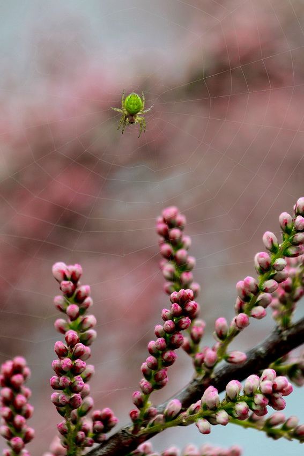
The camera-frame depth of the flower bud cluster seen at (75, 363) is 13 centimetres.
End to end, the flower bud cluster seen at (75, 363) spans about 3 centimetres.
